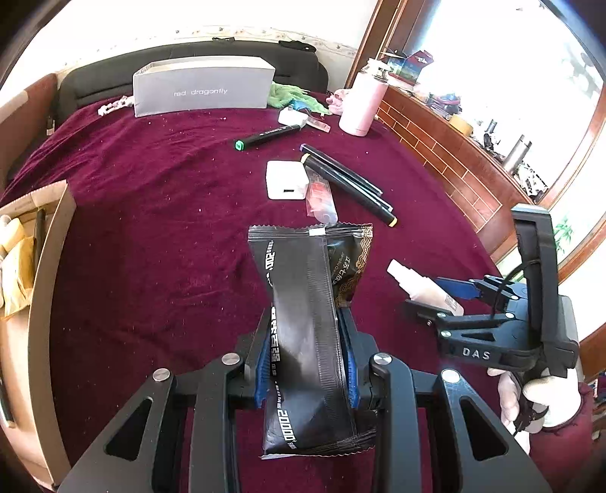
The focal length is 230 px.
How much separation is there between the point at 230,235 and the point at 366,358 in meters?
0.17

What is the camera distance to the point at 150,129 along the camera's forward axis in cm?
29.2

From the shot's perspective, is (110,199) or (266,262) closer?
(266,262)

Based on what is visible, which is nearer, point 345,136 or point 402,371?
point 402,371

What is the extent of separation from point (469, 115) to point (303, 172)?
3.453ft

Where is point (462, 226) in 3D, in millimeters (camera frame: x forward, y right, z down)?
(348, 287, -54)

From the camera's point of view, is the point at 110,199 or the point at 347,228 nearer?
the point at 347,228

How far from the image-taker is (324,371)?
8.3 cm

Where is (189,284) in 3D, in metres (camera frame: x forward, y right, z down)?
(0.172, -0.093, 0.023)

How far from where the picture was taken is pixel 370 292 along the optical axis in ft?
0.70

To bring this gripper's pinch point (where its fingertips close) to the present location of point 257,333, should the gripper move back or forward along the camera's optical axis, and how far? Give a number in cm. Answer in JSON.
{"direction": "back", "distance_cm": 3.8}

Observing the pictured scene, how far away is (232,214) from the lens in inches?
8.99

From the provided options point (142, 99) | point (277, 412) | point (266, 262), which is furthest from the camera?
point (142, 99)

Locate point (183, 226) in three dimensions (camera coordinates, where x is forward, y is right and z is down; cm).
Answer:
(20.4, -11.7, -3.0)

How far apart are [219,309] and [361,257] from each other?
0.373 ft

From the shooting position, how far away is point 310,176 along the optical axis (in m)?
0.28

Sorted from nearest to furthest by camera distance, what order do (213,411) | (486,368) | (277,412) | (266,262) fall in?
1. (213,411)
2. (277,412)
3. (266,262)
4. (486,368)

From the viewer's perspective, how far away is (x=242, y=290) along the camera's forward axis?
7.19 inches

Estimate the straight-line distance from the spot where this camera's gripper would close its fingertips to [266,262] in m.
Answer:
0.04

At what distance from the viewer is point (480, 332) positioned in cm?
12.2

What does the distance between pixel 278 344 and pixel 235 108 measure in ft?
1.55

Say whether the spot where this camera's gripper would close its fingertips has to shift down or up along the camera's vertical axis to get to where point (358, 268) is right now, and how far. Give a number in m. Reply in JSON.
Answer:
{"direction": "up", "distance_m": 0.029}

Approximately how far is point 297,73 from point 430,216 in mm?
1390

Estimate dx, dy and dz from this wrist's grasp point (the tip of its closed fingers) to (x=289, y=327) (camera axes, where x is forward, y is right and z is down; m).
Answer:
(-0.036, -0.006, -0.005)

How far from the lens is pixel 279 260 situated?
0.11 meters

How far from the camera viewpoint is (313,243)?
114mm

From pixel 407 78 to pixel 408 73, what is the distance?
30 mm
